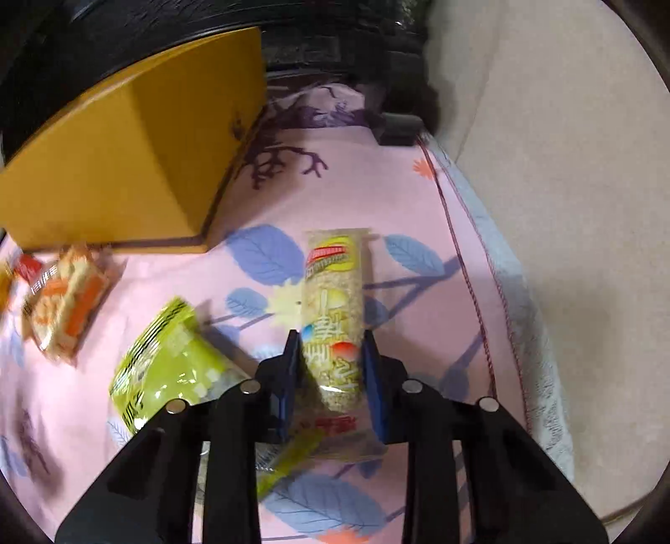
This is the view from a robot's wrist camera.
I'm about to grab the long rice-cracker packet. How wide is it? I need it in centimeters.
The real-world width of the long rice-cracker packet is close to 2.9 centimeters.
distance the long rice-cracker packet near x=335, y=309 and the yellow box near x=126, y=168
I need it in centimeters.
A string stretched from the long rice-cracker packet to the yellow box would measure 12.4 centimeters.
